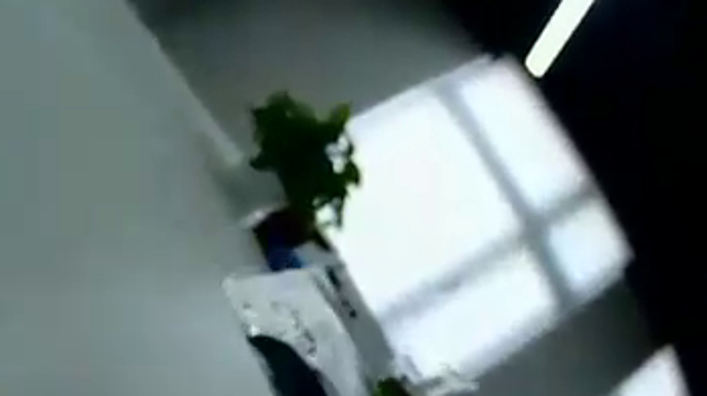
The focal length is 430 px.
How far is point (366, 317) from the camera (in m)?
2.32
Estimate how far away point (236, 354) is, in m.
0.48
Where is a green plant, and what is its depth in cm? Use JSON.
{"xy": [305, 149], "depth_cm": 107.5}
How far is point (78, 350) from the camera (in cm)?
21.3
